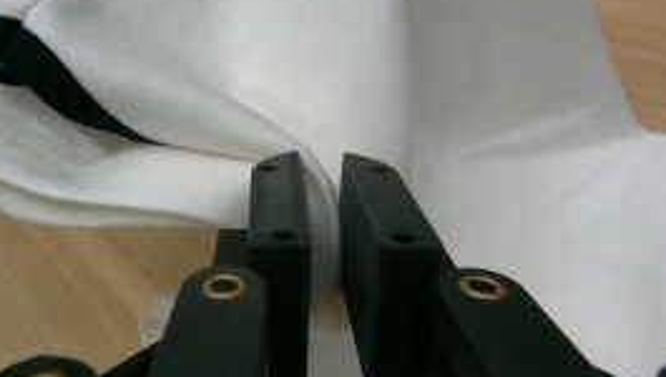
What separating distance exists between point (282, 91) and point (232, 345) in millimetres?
75

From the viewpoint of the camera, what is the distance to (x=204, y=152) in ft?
0.38

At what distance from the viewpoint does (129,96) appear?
112 millimetres

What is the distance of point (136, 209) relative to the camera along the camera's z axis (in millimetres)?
101

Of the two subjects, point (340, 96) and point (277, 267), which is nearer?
point (277, 267)

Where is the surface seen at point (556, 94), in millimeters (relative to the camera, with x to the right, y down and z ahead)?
(73, -32, 189)

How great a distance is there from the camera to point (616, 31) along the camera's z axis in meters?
0.28

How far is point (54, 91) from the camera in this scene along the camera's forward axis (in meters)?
0.11

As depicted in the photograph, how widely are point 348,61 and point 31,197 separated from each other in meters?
0.08

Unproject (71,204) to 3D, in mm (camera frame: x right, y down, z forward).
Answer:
(-52, 3, 103)

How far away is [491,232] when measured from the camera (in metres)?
0.18

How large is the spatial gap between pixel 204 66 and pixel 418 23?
2.92 inches

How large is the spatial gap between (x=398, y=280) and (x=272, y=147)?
0.04 meters

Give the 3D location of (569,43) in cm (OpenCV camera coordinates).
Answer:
(7.6, -4.7, 18.5)

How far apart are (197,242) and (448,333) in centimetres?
15.5

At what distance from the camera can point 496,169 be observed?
0.617 feet

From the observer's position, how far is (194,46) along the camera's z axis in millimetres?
127

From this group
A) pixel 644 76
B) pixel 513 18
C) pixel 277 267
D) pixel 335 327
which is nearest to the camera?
pixel 277 267

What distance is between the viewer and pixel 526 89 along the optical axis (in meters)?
0.19

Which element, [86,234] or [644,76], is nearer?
[86,234]

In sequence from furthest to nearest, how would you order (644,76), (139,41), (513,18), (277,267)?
(644,76) → (513,18) → (139,41) → (277,267)

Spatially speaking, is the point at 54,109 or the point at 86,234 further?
the point at 86,234

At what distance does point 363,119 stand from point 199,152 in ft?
0.12
